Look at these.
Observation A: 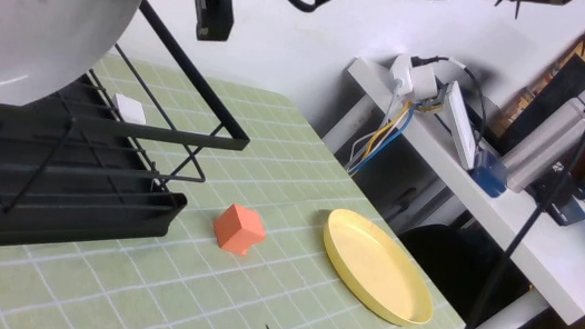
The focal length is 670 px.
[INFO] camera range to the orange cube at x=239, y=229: 70.2 cm
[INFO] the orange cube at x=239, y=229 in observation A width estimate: 5.5 cm
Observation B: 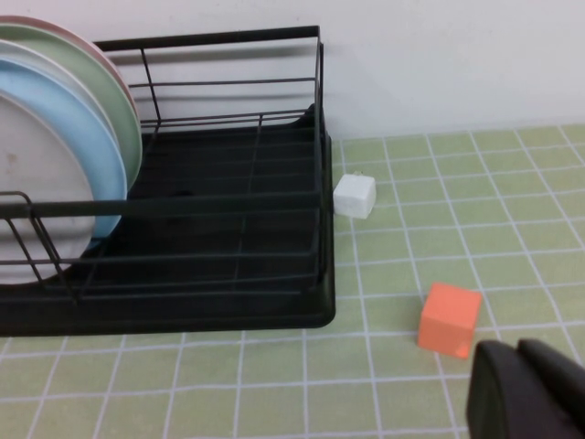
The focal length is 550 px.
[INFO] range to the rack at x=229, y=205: 37.6 cm
